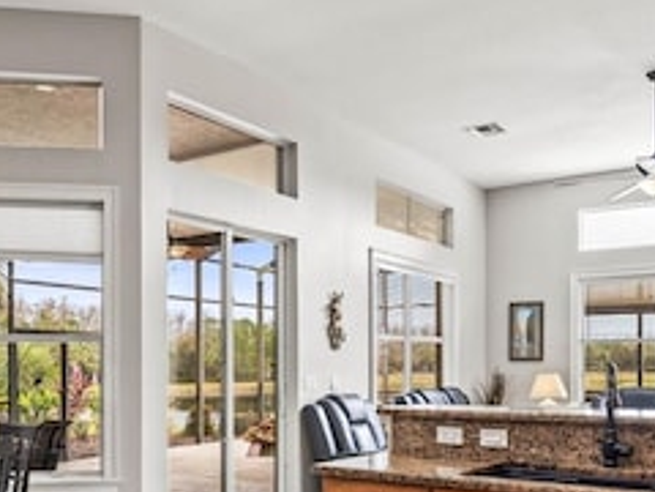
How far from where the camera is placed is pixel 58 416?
4.75 metres

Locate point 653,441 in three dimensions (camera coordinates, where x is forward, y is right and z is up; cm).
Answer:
(268, 106, -65)

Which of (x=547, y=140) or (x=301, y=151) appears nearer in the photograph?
(x=301, y=151)

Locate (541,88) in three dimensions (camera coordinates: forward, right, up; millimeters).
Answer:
(6491, 1583, 1126)

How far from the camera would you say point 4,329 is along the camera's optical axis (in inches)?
185

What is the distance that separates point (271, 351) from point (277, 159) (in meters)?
1.49

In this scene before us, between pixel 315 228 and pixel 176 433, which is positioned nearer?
pixel 176 433

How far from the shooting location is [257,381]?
20.2 ft

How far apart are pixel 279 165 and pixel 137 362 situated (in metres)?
2.38

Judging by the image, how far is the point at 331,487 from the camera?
2788mm

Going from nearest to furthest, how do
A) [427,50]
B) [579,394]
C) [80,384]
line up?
1. [80,384]
2. [427,50]
3. [579,394]

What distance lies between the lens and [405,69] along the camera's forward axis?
612 cm

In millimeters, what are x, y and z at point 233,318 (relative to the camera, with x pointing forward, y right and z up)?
(5844, -679, -531)

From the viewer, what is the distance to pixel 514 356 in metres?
9.42

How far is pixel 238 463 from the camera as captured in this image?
5978 mm

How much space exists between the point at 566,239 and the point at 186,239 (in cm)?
511

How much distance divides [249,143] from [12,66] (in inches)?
74.8

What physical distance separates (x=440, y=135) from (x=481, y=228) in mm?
2312

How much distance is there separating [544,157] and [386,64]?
304 centimetres

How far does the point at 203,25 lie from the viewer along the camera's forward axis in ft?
17.3

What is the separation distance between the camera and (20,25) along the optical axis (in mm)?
4912

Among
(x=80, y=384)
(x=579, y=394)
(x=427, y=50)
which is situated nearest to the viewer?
(x=80, y=384)

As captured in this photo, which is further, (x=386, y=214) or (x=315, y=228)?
(x=386, y=214)
